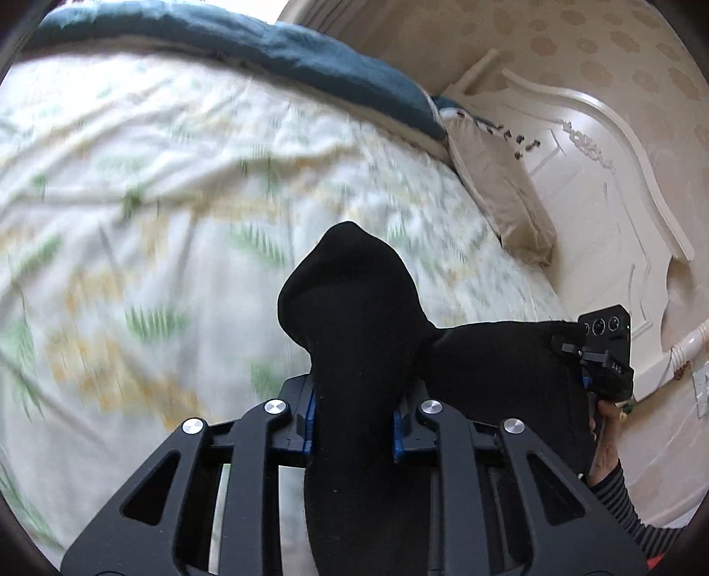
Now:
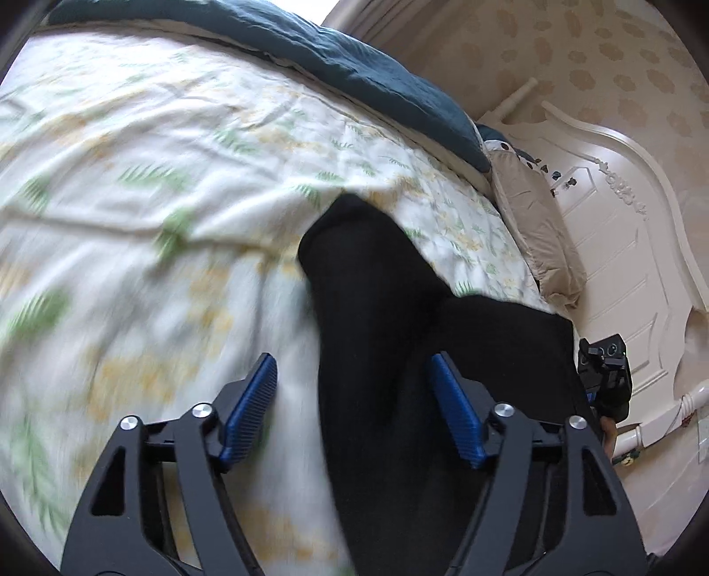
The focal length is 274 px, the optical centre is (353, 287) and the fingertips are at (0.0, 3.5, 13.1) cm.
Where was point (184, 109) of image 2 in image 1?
[143, 112]
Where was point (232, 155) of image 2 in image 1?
[180, 142]
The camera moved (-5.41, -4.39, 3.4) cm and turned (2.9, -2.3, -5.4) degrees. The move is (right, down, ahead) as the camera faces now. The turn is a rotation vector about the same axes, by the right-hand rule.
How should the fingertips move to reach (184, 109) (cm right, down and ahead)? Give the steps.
Match in image 1: (143, 112)
Lens distortion: too large to triangulate
Depth by eye ≈ 16.8 cm
Right of the camera ≈ -14.9 cm
Down from the camera ≈ -15.7 cm
Offset = (right, down, depth) - fingertips = (-14.9, -15.7, 16.8) - (0.0, 3.5, 13.1) = (-14.9, -19.2, 3.7) cm
Would the fingertips close on that exact spot? no
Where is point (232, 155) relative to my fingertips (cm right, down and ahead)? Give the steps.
Match in image 1: (180, 142)
Lens distortion: too large to triangulate
Depth by eye ≈ 17.7 cm
Right of the camera ≈ -9.3 cm
Down from the camera ≈ -10.1 cm
Offset = (right, down, depth) - fingertips = (-9.3, -10.1, 17.7) - (0.0, 3.5, 13.1) = (-9.3, -13.6, 4.6) cm
Would the fingertips close on that exact spot? no
